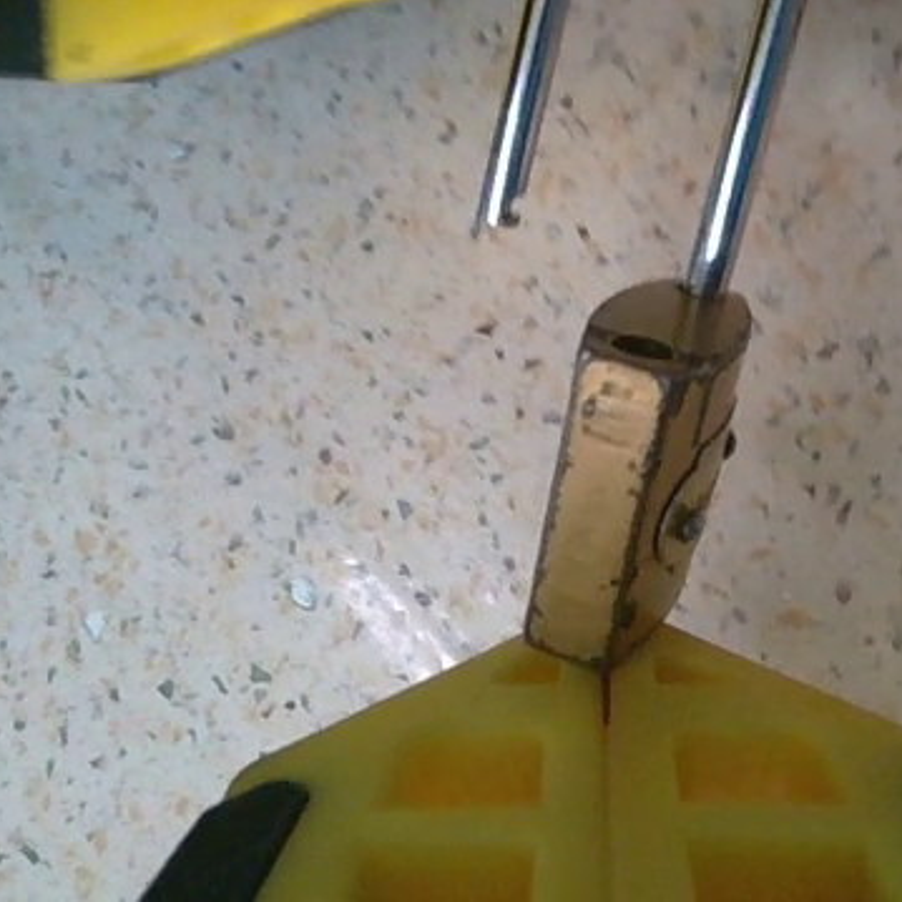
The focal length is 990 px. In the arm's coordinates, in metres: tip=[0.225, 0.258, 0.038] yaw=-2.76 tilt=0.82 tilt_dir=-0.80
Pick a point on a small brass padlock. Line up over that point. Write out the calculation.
Small brass padlock: pixel (644, 451)
Going straight down, the gripper lands at: (699, 656)
Gap right in the picture: about 0.012 m, after correcting for the viewing angle (in raw pixels, the point is left of the landing spot)
Gap up in the picture: about 0.018 m
Picture right, in the arm's axes = (cos(yaw), sin(yaw)) = (cos(-2.76), sin(-2.76)) = (-0.928, -0.372)
Picture up, in the arm's axes = (-sin(yaw), cos(yaw)) = (0.372, -0.928)
Move = gap right * picture right + gap up * picture up = 0.012 * (-0.928, -0.372) + 0.018 * (0.372, -0.928) = (-0.004, -0.021) m
New position = tip + move = (0.225, 0.258) + (-0.004, -0.021) = (0.221, 0.237) m
Distance to move = sqrt((-0.004)^2 + (-0.021)^2) = 0.021 m
Lined up before moving (within 0.02 m)? 0.021 >= 0.02, so no
